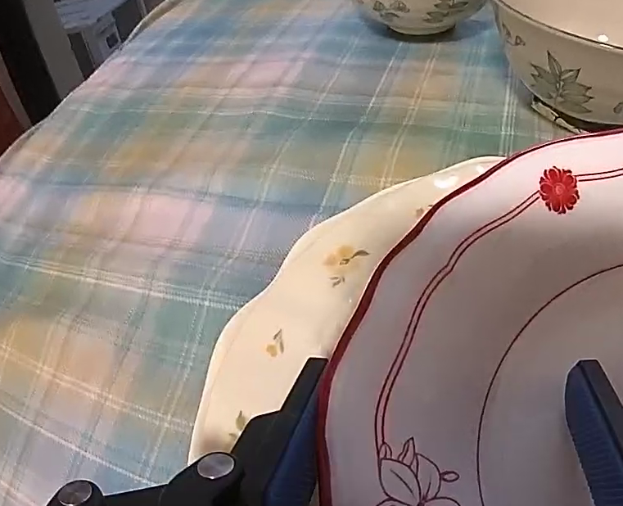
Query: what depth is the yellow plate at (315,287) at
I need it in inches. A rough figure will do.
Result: 6 in.
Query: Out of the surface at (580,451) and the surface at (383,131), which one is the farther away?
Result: The surface at (383,131).
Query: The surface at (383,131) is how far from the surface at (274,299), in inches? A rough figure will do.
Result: 5 in.
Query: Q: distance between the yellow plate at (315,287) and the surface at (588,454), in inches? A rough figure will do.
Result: 3 in.
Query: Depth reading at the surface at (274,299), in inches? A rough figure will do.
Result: 6 in.
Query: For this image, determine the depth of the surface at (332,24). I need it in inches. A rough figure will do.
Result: 13 in.
